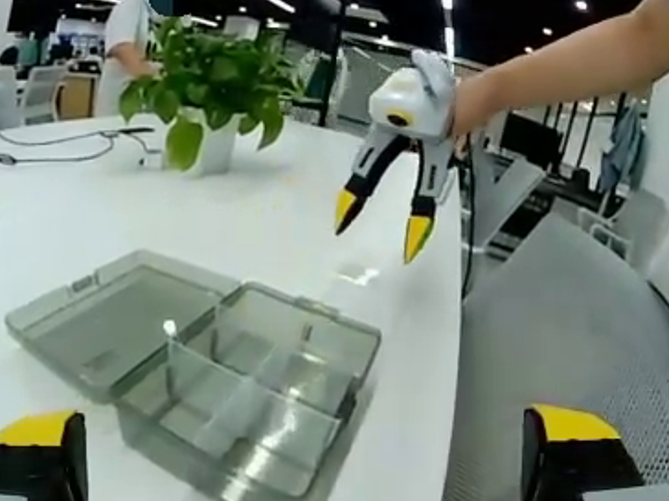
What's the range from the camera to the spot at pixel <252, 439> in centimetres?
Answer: 22.0 cm.
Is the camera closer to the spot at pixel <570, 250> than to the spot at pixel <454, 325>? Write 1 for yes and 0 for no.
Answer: 1
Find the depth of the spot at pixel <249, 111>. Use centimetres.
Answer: 67.1 cm.
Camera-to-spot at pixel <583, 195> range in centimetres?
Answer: 259.3 cm.
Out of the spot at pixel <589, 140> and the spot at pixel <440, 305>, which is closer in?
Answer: The spot at pixel <440, 305>.
